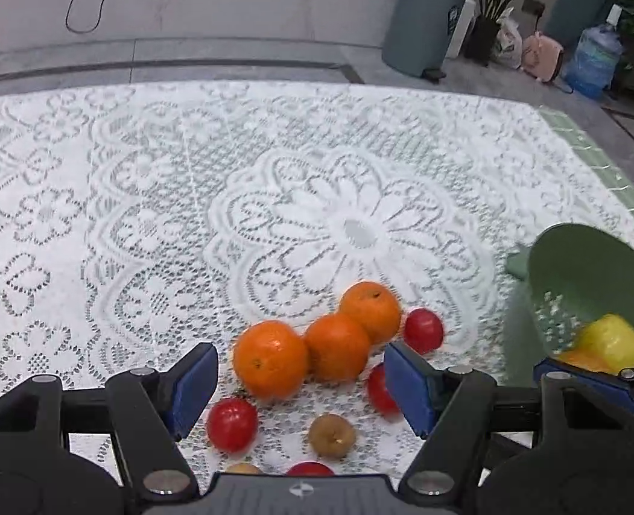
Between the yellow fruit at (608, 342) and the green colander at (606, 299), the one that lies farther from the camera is the green colander.
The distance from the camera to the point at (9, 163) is 14.3 inches.
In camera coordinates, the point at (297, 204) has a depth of 15.9 inches.
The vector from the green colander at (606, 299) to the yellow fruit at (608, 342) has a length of 3.4 inches.
